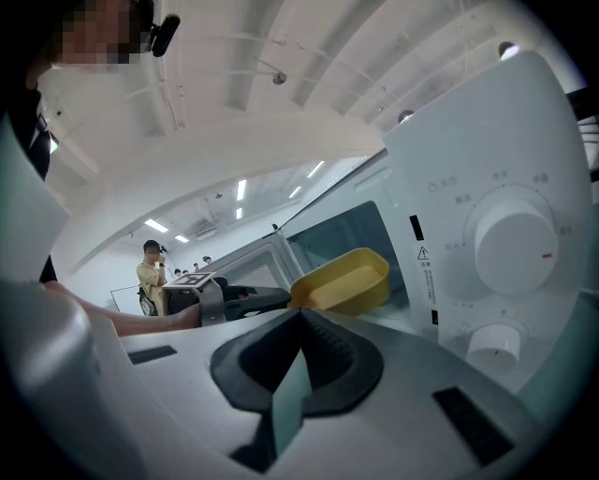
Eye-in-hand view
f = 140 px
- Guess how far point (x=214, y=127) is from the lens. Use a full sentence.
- Along the camera's viewing axis, point (x=214, y=127) is 1.888 m out.
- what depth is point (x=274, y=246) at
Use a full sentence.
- The z-distance from the camera to point (x=274, y=246) is 0.364 m.
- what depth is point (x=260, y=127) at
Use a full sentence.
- The distance from the camera to point (x=260, y=127) is 2.244 m.
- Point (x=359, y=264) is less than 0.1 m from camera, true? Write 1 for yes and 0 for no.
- 0
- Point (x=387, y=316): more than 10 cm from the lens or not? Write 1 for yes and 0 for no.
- 1
